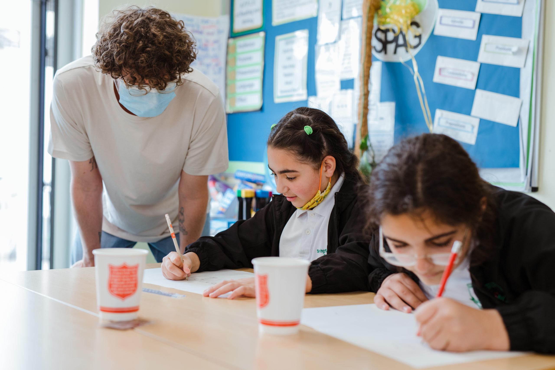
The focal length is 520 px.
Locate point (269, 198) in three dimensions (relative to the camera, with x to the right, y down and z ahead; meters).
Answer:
(-0.04, 0.06, 2.30)

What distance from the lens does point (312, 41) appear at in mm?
2600

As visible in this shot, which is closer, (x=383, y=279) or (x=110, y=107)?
(x=383, y=279)

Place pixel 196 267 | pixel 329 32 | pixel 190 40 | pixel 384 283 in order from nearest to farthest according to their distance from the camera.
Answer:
pixel 384 283 < pixel 196 267 < pixel 190 40 < pixel 329 32

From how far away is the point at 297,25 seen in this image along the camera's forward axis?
105 inches

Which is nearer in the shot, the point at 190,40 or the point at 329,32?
the point at 190,40

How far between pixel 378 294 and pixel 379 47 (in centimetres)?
142

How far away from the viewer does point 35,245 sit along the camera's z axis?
2859mm

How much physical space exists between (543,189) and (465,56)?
0.56m

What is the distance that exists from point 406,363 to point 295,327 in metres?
0.19

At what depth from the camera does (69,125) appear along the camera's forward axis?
170 cm

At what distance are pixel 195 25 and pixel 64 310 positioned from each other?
7.79 feet

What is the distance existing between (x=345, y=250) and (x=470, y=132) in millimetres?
891

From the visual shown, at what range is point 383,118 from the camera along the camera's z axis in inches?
87.0

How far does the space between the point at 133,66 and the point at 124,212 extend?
0.63 metres

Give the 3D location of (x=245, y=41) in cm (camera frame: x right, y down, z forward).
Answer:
(-18, -83, 298)

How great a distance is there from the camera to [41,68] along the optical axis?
2840 mm

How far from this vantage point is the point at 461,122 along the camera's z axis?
1930 millimetres

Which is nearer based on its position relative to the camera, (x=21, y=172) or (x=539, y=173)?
(x=539, y=173)

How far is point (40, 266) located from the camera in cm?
286

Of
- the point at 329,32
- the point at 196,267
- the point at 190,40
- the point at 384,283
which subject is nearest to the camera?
the point at 384,283

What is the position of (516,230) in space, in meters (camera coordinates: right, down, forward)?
(0.40, 0.08, 0.87)

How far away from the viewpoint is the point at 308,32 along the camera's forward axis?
103 inches
